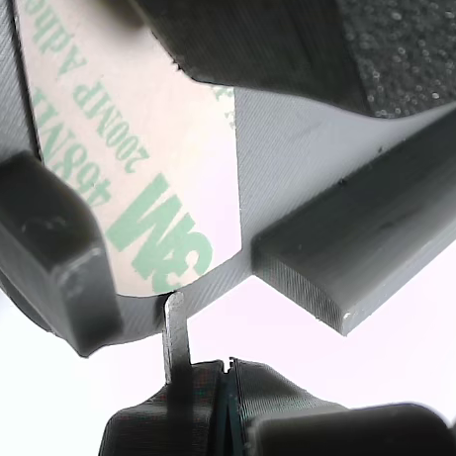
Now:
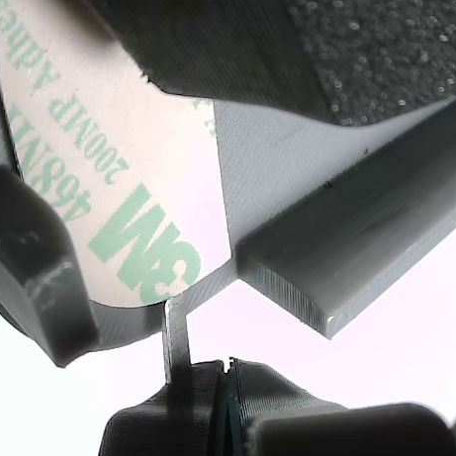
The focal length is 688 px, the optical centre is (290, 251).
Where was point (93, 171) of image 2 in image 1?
[114, 159]
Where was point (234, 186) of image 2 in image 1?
[252, 180]
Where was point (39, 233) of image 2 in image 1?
[65, 219]
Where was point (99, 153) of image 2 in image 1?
[121, 142]
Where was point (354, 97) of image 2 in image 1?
[390, 88]
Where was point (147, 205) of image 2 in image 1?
[165, 195]
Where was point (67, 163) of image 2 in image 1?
[89, 150]
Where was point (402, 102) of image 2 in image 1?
[435, 95]
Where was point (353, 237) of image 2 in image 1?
[368, 235]
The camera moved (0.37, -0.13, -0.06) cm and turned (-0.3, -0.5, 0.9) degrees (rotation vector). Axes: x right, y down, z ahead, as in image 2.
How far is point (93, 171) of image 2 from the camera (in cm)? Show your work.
Same point in image 1: (114, 159)
Lens distortion: too large to triangulate
Depth ≈ 8.4 cm
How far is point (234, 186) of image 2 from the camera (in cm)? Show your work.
Same point in image 1: (252, 180)
Lens distortion: small
Corrected for the turn = (252, 180) rotated by (0.3, 0.5, -0.9) degrees = (257, 177)
Shift in x = 257 − 234 = 23 px
Pixels from centre = 257 − 290 = -33 px
Depth = (focal length × move right − pixels from centre × move ahead) / shift = (688 × 0.37 − (-33) × (-0.06)) / 23 = (254.56 − 1.98) / 23 = 252.58 / 23 = 11.0 cm
